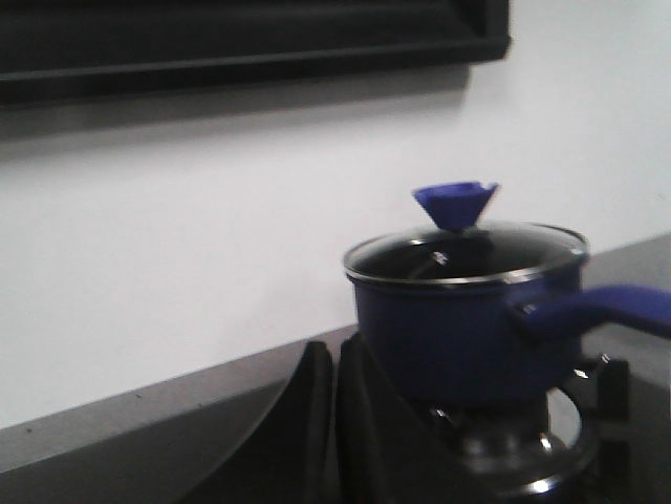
(1) Is point x=643, y=489 less than 20 cm from the camera?
Solution: no
(2) Say the depth of point x=179, y=338. (Unit: centimeters) Just the number.
Solution: 58
(3) Work out which of point x=105, y=174 and point x=665, y=460 is closer to the camera.
Solution: point x=665, y=460
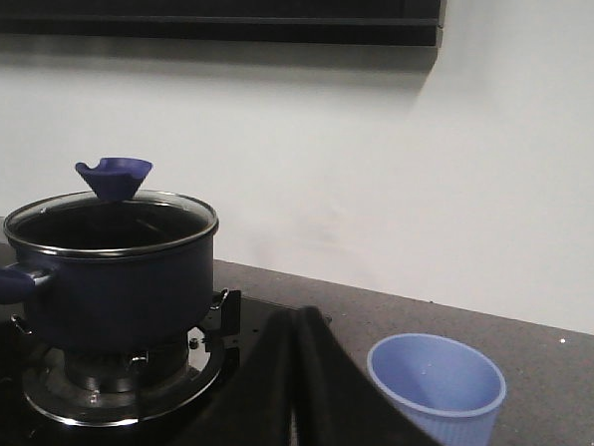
(4) Is point x=335, y=306 less than 100 cm from the camera?
Solution: yes
(5) Say the depth of point x=189, y=262. (Unit: centimeters) Just the number.
Solution: 39
(6) Work out which of point x=128, y=360 and point x=538, y=12 is closer to the camera.
Solution: point x=128, y=360
